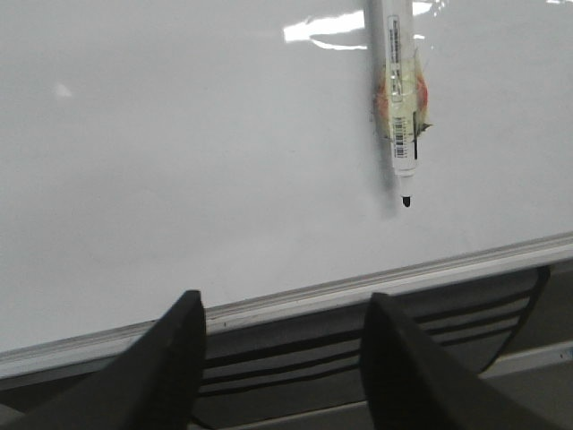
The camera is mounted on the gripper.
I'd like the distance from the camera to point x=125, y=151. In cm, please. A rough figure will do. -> 27 centimeters
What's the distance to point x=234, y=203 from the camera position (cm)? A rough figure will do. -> 28 centimeters
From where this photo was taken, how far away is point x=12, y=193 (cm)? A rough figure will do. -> 27 centimeters
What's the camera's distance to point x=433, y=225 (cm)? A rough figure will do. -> 30 centimeters
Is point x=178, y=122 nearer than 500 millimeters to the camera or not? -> yes
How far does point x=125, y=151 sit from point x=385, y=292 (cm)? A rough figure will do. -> 19 centimeters
